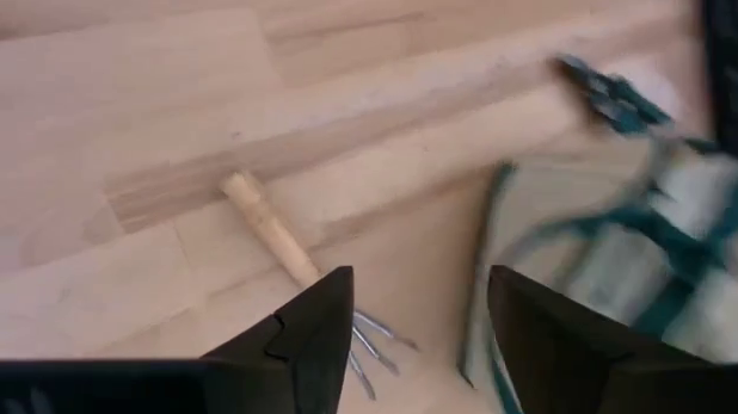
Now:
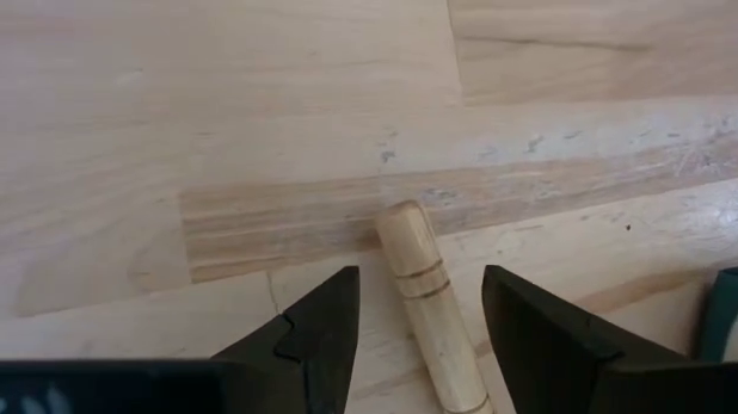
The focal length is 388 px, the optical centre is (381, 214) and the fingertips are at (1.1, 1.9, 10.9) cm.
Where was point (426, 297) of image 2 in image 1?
[259, 223]
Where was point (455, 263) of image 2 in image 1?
[295, 194]
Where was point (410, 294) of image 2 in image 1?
[252, 223]
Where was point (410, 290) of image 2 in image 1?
[251, 221]
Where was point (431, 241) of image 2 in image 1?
[255, 189]
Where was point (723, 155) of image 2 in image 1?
[502, 81]
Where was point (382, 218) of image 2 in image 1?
[221, 182]
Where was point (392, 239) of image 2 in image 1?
[230, 193]
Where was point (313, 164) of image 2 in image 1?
[184, 150]
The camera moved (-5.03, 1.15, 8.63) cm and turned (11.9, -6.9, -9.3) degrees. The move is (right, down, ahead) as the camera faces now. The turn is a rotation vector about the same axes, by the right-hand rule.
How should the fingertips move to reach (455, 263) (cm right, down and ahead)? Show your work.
Same point in image 1: (295, 194)
Lens distortion: small
With the camera's turn undone = (295, 194) rotated by (-11.9, 6.9, 9.3) degrees = (340, 265)
Parallax in x = 340 - 455 = -115 px
Pixels from centre = 340 - 381 = -41 px
Depth = (focal length · move right - pixels from centre · move ahead) / parallax = (388 · (-5.03) - (-41) · 8.63) / (-115) = (-1951.64 - (-353.83)) / (-115) = -1597.81 / (-115) = 13.9 cm
Right of the camera = (x - centre x) · depth / focal length = (455 - 381) · 13.9 / 388 = 2.7 cm
Down from the camera = (y - centre y) · depth / focal length = (263 - 214) · 13.9 / 388 = 1.8 cm
Offset = (right, down, depth) - fingertips = (2.7, 1.8, 13.9) - (1.1, 1.9, 10.9) = (1.6, -0.1, 3.0) cm
Between the fingers? no
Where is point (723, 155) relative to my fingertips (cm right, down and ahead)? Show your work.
Same point in image 1: (502, 81)
Lens distortion: small
With the camera's turn undone = (502, 81) rotated by (-11.9, 6.9, 9.3) degrees = (563, 187)
Parallax in x = 563 - 723 = -160 px
Pixels from centre = 563 - 381 = 182 px
Depth = (focal length · move right - pixels from centre · move ahead) / parallax = (388 · (-5.03) - 182 · 8.63) / (-160) = (-1951.64 - 1570.66) / (-160) = -3522.3 / (-160) = 22.0 cm
Right of the camera ≈ 19.6 cm
Down from the camera ≈ -3.4 cm
Offset = (right, down, depth) - fingertips = (19.6, -3.4, 22.0) - (1.1, 1.9, 10.9) = (18.5, -5.3, 11.1) cm
Between the fingers? no
